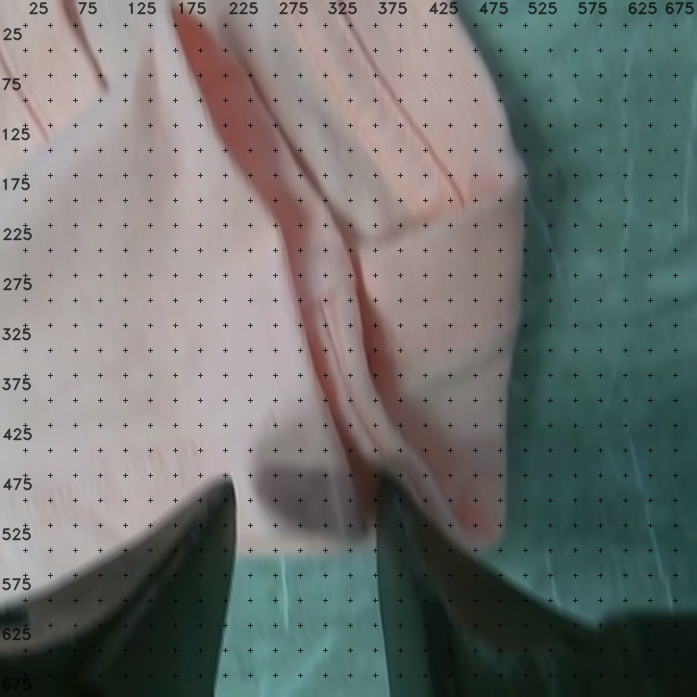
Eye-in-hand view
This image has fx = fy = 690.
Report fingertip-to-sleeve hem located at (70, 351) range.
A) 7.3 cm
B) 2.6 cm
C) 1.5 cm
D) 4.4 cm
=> A
